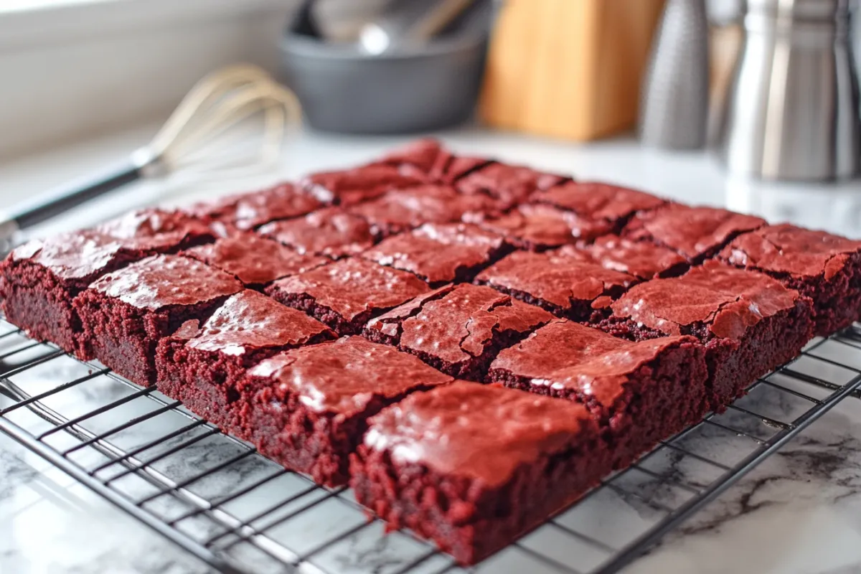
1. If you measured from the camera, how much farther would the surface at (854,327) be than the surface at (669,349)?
Approx. 8.4 cm.
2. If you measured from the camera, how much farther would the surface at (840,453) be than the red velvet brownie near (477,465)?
Approx. 7.4 cm.
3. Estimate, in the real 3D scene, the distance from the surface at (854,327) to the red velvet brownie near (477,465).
Approx. 19.1 cm.
